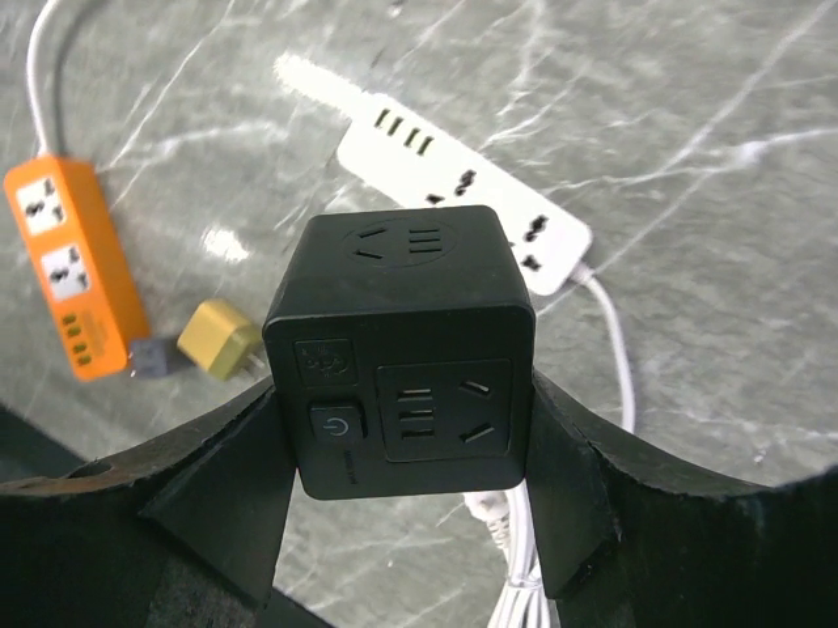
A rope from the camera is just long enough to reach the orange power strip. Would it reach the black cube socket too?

yes

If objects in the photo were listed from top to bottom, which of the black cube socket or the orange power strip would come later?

the black cube socket

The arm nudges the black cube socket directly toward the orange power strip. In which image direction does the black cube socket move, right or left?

left

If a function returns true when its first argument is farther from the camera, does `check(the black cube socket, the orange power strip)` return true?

no

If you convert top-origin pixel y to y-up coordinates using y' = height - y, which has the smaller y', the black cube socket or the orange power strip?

the black cube socket

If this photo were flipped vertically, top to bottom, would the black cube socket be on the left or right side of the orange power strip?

right

